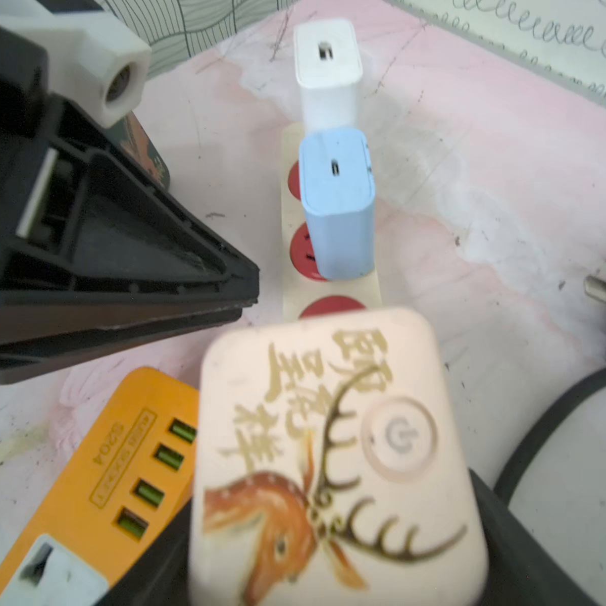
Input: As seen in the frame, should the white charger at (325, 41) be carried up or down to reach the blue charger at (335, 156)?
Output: Down.
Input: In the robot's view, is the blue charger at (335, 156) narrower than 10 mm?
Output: No.
